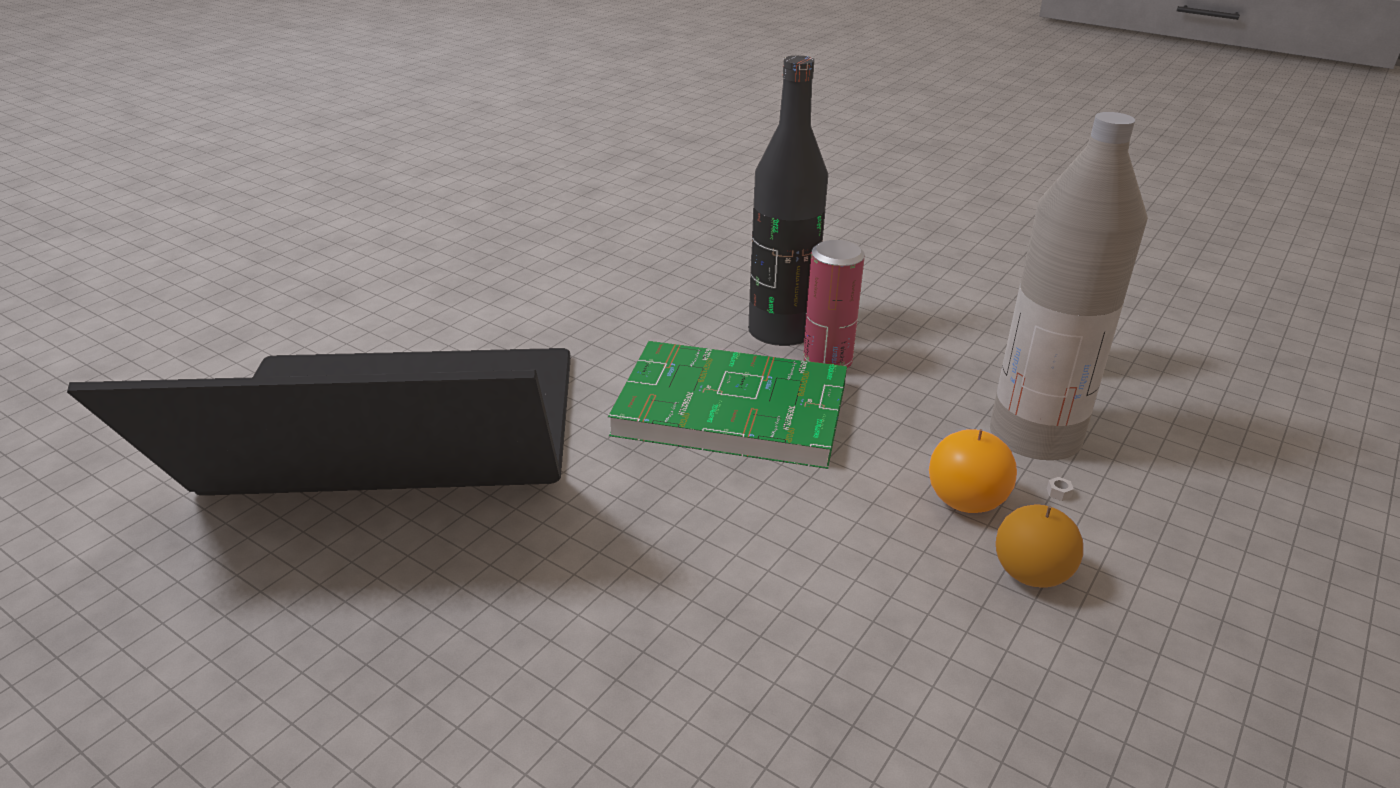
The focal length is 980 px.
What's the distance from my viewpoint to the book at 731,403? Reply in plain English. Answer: Somewhere near 94.7 cm.
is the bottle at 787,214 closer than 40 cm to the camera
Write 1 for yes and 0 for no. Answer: 0
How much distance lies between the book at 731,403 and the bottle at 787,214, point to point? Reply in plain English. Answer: About 20.6 cm apart.
